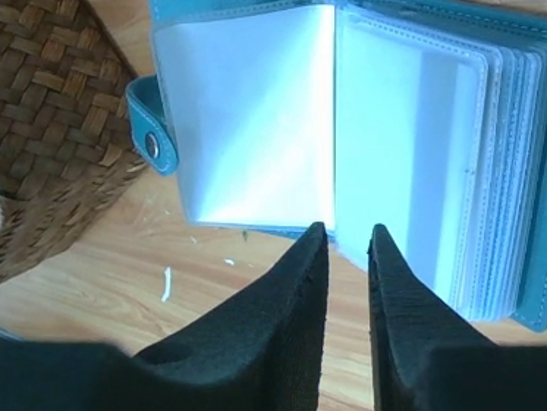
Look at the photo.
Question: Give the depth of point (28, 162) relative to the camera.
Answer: about 27.2 centimetres

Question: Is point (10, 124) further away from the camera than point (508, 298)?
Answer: yes

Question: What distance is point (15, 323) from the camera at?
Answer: about 61.8 centimetres

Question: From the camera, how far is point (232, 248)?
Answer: about 32.1 centimetres

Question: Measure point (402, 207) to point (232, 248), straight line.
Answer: about 13.2 centimetres

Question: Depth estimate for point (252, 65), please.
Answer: about 21.6 centimetres

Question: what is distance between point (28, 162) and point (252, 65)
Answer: about 11.1 centimetres

